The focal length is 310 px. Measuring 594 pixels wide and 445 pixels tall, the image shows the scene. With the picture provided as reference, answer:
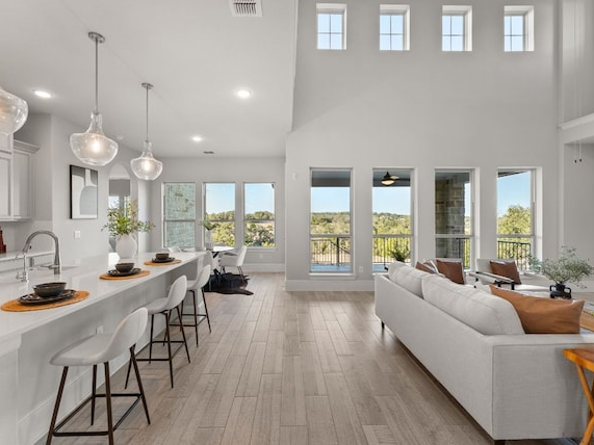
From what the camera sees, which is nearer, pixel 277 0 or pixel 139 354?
pixel 277 0

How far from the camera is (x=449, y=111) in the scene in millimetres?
5774

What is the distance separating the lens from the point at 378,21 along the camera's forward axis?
5605 millimetres

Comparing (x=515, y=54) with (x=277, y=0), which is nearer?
(x=277, y=0)

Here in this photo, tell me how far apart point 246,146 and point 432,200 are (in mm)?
3845

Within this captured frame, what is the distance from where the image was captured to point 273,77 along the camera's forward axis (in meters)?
3.37

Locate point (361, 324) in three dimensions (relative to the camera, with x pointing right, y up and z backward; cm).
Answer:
(80, -128, -387)

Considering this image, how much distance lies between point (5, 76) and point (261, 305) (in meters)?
4.10

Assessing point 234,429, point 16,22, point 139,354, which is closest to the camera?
point 234,429

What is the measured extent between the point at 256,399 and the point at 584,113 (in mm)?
7288

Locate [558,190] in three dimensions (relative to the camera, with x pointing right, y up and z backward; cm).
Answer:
(480, 58, -584)

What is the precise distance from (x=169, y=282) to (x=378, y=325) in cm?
264

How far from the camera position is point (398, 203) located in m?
5.94

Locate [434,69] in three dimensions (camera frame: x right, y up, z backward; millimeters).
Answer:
(2513, 2817, -5746)

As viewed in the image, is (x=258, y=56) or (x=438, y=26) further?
(x=438, y=26)

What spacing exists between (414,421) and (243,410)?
3.72ft

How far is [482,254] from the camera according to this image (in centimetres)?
576

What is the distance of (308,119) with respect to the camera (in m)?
5.62

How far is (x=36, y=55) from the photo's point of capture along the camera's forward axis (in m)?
2.80

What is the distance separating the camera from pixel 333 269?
5.91 meters

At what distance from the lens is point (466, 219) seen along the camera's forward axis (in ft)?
19.5

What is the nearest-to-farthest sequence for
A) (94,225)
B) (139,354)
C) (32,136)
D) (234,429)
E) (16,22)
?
1. (234,429)
2. (16,22)
3. (139,354)
4. (32,136)
5. (94,225)

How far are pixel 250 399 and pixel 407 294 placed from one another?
5.44 feet
